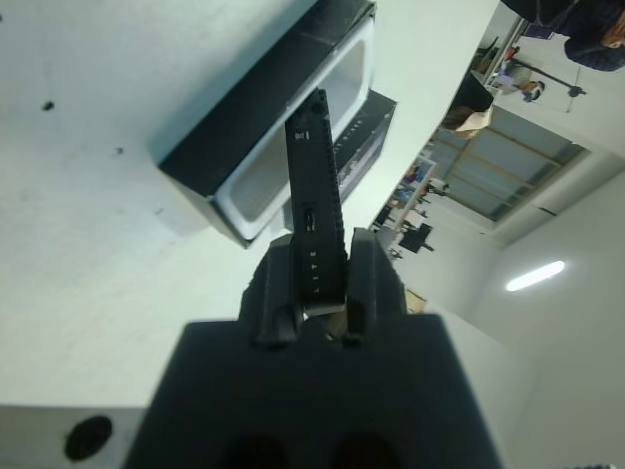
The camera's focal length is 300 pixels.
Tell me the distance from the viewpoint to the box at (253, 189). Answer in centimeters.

roughly 13.0 centimeters

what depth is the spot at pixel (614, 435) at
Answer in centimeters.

roughly 179.0 centimeters

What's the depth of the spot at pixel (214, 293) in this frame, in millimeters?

roughly 181 millimeters

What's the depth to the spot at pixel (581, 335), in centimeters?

roughly 246.3 centimeters

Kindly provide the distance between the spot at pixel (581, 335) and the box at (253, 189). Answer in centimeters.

roughly 346.4 centimeters

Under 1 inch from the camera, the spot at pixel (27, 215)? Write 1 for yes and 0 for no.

0

